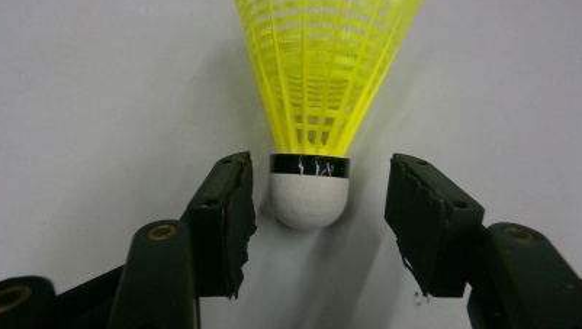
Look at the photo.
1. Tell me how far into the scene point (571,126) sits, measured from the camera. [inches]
~5 in
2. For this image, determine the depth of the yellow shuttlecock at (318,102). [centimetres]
~9 cm
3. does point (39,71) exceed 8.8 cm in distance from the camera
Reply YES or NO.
YES
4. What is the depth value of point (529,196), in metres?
~0.12 m
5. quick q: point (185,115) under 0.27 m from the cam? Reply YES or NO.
YES
